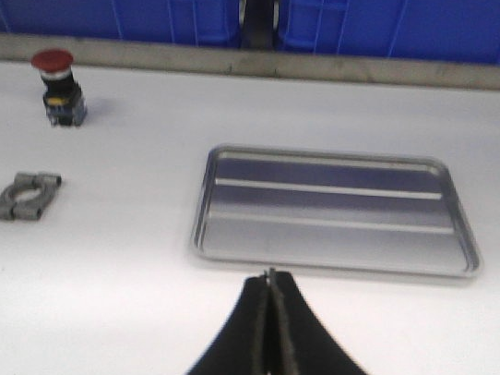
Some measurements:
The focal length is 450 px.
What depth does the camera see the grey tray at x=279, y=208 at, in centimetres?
40.8 centimetres
